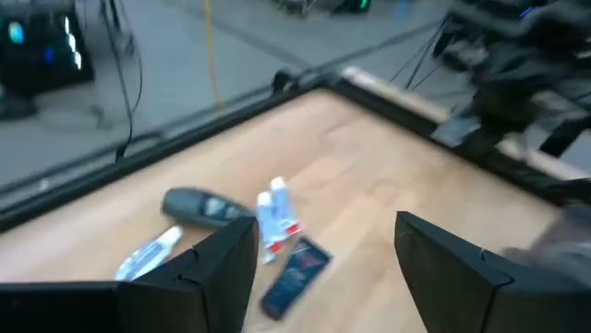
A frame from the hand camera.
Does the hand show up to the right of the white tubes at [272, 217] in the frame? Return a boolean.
True

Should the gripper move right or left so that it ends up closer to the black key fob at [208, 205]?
left

